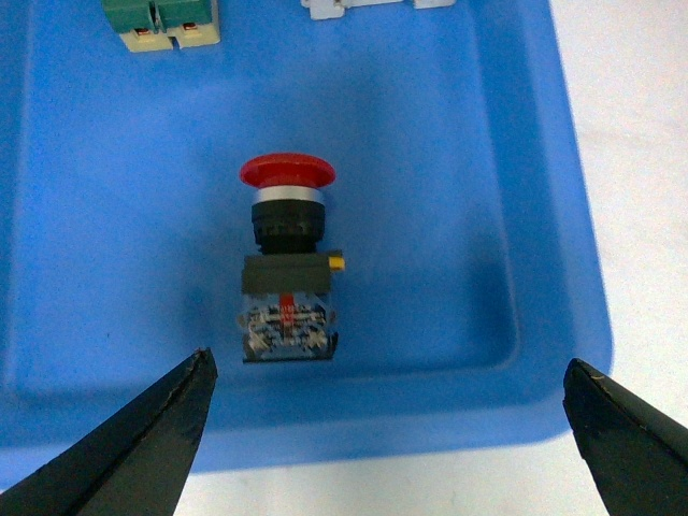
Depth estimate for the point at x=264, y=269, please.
15.9 cm.

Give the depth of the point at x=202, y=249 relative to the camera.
19.7 cm.

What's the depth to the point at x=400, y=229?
20.0 cm.

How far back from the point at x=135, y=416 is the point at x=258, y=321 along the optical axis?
8.0 cm.

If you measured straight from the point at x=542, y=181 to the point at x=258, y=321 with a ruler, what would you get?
12.7 cm.

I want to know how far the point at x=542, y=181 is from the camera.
17.5 cm.

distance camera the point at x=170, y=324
19.0 cm.

